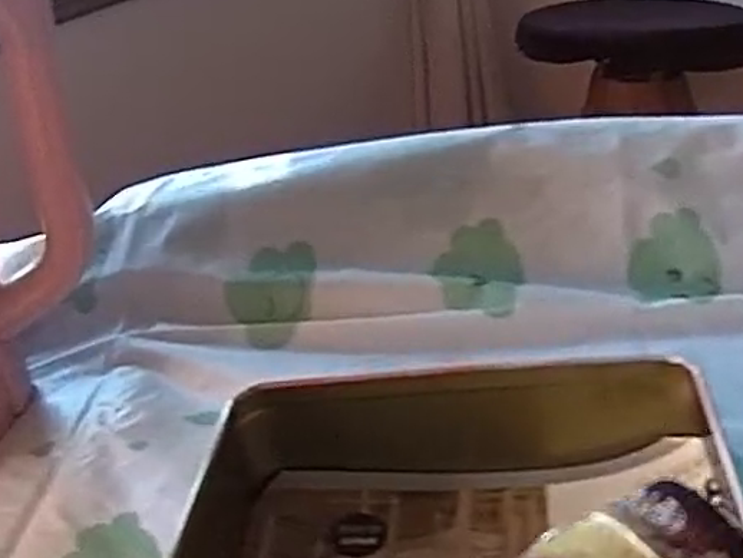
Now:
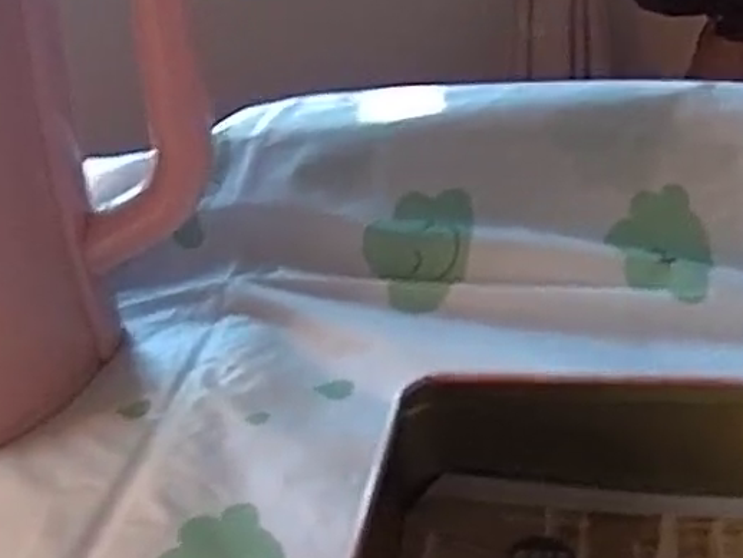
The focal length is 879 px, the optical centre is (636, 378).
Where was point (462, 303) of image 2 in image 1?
[308, 337]
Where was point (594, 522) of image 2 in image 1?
[403, 499]
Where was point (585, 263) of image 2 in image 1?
[411, 292]
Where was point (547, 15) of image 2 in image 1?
[442, 72]
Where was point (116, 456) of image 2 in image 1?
[28, 487]
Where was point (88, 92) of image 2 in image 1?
out of view
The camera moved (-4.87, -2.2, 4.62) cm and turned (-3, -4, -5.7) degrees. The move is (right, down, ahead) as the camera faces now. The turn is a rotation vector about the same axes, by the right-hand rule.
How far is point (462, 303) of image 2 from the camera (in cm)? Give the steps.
Same point in image 1: (308, 337)
Lens distortion: too large to triangulate
Depth ≈ 32.5 cm
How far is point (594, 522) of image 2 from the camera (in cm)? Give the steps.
Same point in image 1: (403, 499)
Lens distortion: too large to triangulate
Depth ≈ 24.2 cm
